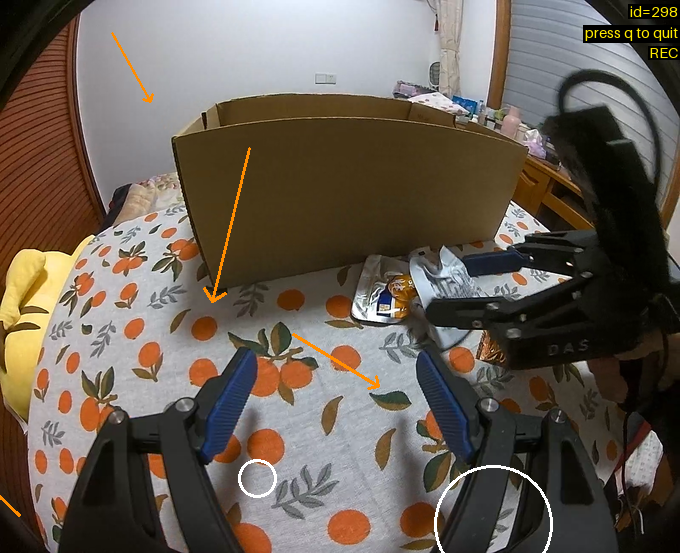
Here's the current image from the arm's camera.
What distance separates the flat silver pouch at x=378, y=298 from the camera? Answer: 187 mm or so.
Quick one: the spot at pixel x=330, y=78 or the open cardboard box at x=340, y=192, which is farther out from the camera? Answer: The spot at pixel x=330, y=78.
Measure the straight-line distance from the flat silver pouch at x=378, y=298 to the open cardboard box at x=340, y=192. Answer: I get 79 mm.
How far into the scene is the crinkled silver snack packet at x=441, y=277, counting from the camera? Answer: Its depth is about 177 mm.
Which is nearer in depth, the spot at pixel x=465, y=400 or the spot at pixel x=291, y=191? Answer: the spot at pixel x=465, y=400
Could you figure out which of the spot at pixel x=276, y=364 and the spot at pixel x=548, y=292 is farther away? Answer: The spot at pixel x=276, y=364 is the more distant one.
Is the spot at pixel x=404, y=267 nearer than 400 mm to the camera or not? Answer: yes
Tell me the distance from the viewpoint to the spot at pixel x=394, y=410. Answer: About 133 mm from the camera.
